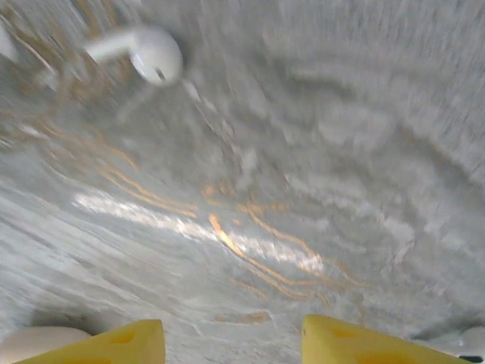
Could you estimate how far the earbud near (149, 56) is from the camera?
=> 4.8 inches
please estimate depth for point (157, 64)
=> 4.9 inches
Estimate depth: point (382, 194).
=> 5.1 inches
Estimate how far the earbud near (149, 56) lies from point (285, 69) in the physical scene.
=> 1.8 inches
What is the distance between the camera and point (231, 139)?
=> 5.1 inches
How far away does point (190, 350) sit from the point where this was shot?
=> 6.6 inches
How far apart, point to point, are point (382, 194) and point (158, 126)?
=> 3.3 inches
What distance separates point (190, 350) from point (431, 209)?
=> 4.8 inches
